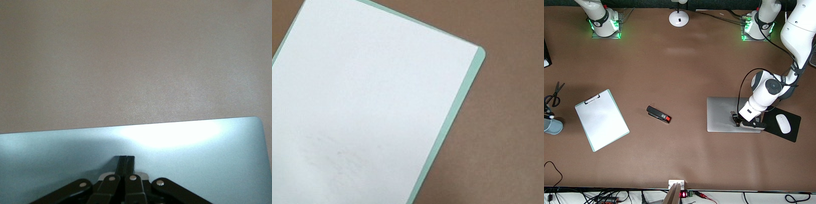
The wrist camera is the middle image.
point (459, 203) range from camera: 0.39 m
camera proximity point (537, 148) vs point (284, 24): Point (537, 148)
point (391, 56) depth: 0.43 m
